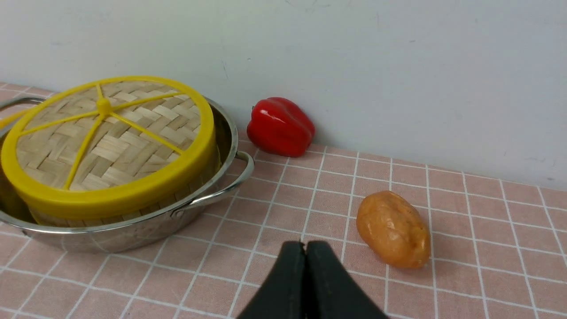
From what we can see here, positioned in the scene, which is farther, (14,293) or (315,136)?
(315,136)

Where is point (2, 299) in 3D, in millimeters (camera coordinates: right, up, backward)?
(-270, -124, -374)

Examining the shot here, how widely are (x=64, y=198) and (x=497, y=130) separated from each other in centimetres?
50.1

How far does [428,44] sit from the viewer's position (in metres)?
0.473

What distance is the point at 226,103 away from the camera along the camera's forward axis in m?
0.600

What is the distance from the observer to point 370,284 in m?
0.408

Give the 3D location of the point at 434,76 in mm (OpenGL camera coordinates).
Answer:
(175, 111, -496)

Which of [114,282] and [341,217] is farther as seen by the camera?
[341,217]

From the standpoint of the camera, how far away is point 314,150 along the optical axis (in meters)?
0.583

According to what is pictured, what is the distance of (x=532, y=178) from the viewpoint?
551mm

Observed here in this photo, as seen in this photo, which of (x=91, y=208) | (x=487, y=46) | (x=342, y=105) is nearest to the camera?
(x=91, y=208)

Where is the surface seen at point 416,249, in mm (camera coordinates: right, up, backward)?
(120, -80, -390)

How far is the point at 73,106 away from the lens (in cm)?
45.6

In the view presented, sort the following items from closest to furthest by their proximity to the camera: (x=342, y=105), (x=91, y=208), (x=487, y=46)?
1. (x=91, y=208)
2. (x=487, y=46)
3. (x=342, y=105)

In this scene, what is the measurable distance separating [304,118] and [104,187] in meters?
0.277

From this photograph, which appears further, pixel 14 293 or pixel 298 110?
pixel 298 110

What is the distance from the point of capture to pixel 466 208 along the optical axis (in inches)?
19.72

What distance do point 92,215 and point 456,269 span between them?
369mm

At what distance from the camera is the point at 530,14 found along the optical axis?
1.404ft

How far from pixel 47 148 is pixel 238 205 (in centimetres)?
20.9

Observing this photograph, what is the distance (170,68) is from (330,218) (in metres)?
0.321

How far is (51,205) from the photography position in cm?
37.0

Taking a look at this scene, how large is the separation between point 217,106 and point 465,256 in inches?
13.68
